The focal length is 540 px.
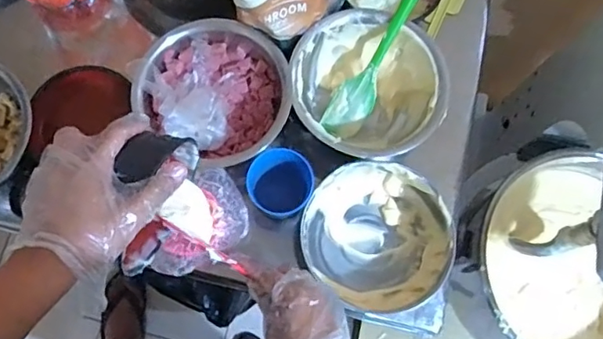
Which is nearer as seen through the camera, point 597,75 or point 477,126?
point 597,75

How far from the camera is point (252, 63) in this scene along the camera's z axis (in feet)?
2.345

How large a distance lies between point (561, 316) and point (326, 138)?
57.1 cm

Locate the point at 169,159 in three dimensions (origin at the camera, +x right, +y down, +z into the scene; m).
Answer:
(-0.118, -0.009, 0.479)

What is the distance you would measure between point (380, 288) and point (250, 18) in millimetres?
369

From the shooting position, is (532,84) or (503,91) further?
(503,91)

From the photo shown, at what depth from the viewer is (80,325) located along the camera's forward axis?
127.9 cm

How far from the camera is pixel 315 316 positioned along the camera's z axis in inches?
21.02

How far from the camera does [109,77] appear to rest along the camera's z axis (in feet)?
2.243

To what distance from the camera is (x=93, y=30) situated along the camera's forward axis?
826mm

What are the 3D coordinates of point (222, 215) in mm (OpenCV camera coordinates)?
(-88, 51, 594)

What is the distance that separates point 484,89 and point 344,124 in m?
0.643

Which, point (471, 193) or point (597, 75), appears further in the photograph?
point (471, 193)

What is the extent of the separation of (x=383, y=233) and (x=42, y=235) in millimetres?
431

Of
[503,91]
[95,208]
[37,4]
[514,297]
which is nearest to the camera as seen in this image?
[95,208]

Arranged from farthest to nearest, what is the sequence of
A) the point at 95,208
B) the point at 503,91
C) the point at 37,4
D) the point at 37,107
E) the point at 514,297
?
1. the point at 503,91
2. the point at 514,297
3. the point at 37,4
4. the point at 37,107
5. the point at 95,208

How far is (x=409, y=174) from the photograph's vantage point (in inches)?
26.20

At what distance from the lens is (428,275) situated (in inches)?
26.97

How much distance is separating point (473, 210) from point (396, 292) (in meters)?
0.377

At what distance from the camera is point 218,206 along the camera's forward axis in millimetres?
594

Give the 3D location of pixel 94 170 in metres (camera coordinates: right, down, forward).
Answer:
(-0.171, 0.001, 0.439)

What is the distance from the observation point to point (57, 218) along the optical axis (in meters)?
0.421

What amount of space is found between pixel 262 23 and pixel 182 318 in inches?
35.20
